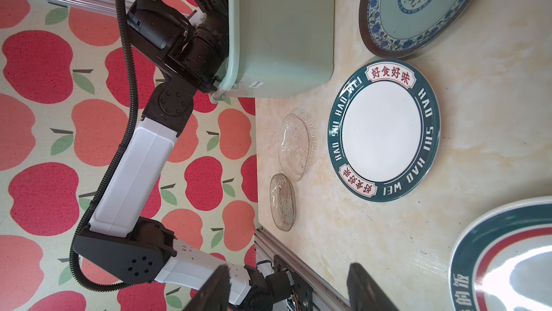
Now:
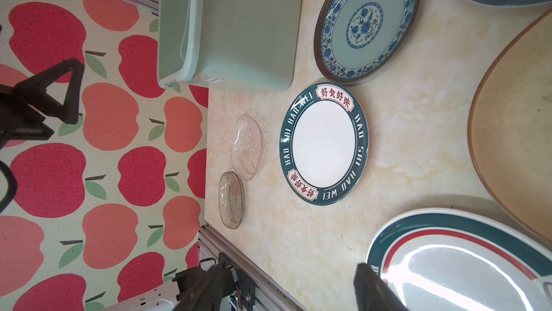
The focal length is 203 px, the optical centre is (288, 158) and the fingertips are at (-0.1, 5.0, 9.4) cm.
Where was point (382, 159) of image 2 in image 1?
[462, 139]
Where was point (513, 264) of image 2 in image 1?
out of view
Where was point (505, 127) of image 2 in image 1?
out of view
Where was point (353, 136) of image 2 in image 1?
[418, 116]
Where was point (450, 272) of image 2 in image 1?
out of view
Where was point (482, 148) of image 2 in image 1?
out of view
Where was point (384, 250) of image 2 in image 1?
[476, 255]
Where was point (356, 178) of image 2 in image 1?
[426, 167]
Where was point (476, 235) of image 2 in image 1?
out of view
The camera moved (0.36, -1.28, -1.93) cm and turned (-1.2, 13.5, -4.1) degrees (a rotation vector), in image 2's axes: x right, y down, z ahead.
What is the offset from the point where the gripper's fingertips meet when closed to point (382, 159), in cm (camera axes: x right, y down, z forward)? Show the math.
In image 1: (462, 139)
Lens distortion: small, but non-square pixels can throw off triangulation
Depth by eye ≈ 26.3 cm
Right of the camera = (x - centre x) · depth / focal length = (382 - 288) · 26.3 / 203 = 12.2 cm
Down from the camera = (y - centre y) · depth / focal length = (159 - 158) · 26.3 / 203 = 0.1 cm
From the fingertips = (right, down, depth) - fingertips = (12.2, 0.1, 26.3) - (-0.1, 5.0, 9.4) = (12.3, -4.9, 16.9) cm
Between the fingers? no
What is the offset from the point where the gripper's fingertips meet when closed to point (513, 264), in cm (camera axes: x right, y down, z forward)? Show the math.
In image 1: out of view, so can't triangulate
Depth by eye ≈ 17.2 cm
Right of the camera ≈ 19.1 cm
Down from the camera ≈ 8.5 cm
From the fingertips = (right, down, depth) - fingertips = (19.1, 8.5, 17.2) - (-0.1, 5.0, 9.4) = (19.2, 3.5, 7.8) cm
Between the fingers? no
